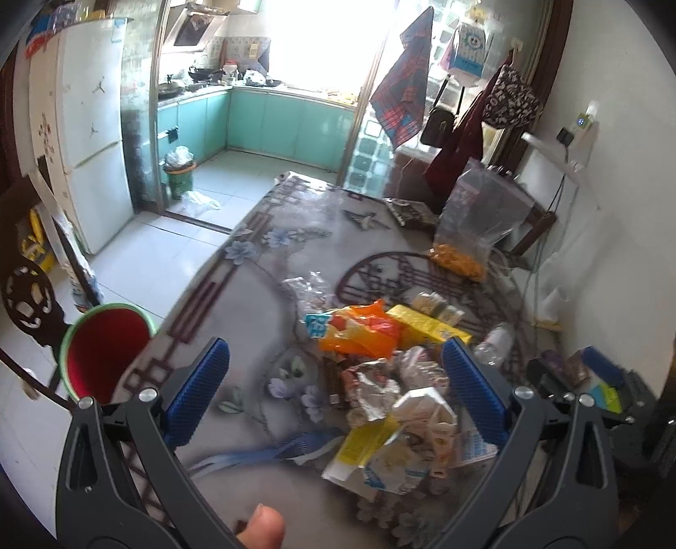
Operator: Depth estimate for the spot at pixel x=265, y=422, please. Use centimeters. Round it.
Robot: 27
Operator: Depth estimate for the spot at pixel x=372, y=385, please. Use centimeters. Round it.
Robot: 27
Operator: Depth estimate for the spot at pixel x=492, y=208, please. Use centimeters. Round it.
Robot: 53
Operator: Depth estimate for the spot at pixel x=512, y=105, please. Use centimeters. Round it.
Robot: 69
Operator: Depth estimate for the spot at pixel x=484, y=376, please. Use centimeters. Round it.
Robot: 8
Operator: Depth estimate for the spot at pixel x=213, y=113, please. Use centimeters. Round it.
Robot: 204
